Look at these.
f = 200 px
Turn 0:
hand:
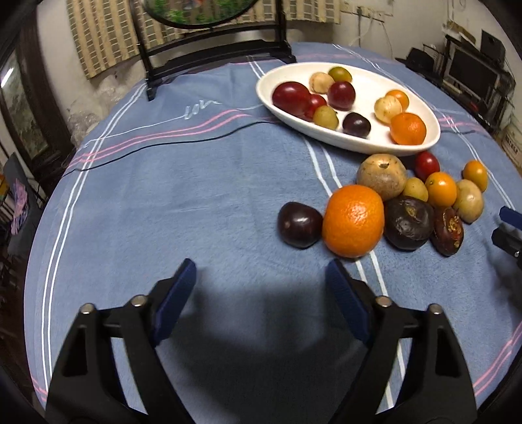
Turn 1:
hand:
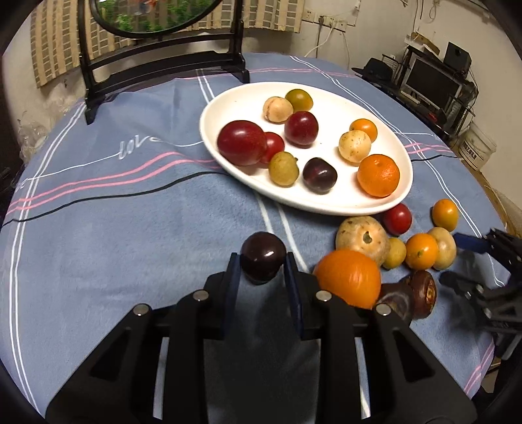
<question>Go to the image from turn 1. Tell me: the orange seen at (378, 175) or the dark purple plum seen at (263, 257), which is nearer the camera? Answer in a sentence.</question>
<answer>I'd say the dark purple plum.</answer>
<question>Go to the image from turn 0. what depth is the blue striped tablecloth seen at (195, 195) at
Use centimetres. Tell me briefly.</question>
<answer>Roughly 16.8 cm from the viewpoint.</answer>
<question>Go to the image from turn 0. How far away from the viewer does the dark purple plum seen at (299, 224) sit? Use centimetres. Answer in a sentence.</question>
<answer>It's about 12.2 cm away.</answer>
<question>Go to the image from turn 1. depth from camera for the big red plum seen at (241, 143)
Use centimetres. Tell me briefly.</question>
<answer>Close to 14.9 cm.</answer>
